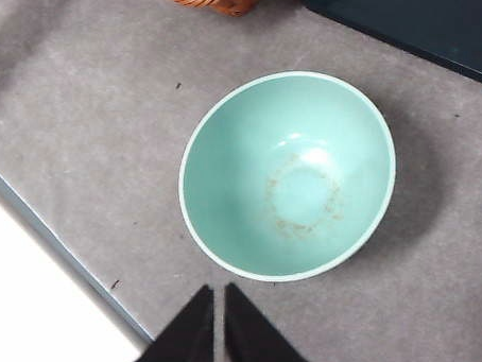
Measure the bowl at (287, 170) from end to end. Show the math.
Real size: about 11.9 cm
Opposite edges: (179, 176), (394, 176)
Size in the image = 394 - 179 = 215 px
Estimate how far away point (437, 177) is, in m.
0.279
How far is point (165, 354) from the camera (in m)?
0.087
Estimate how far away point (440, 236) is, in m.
0.269
